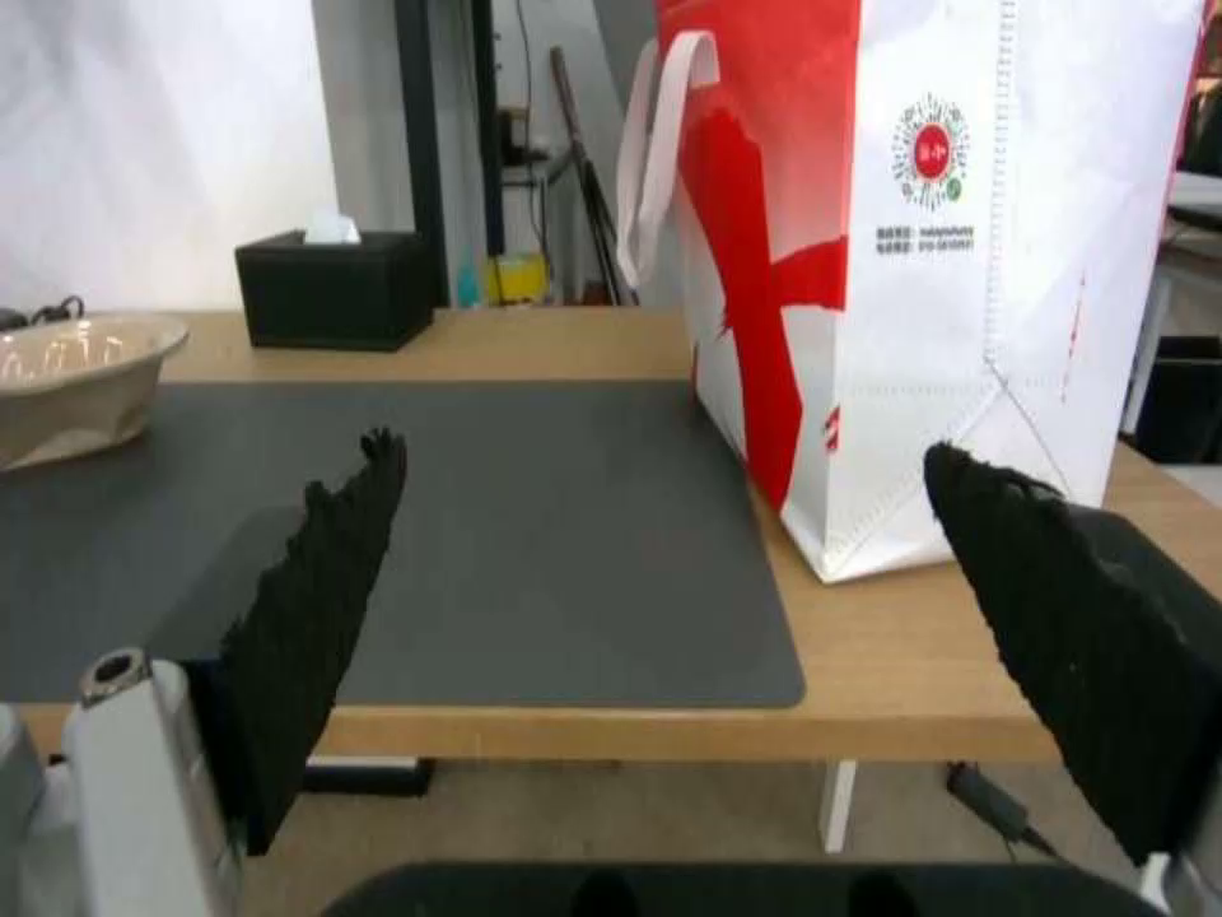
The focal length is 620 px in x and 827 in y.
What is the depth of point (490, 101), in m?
1.472
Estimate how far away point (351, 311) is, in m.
0.750
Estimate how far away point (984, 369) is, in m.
0.373
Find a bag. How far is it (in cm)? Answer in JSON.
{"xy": [923, 189], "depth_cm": 34.3}
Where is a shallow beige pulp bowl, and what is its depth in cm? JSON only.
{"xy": [78, 380], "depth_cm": 48.6}
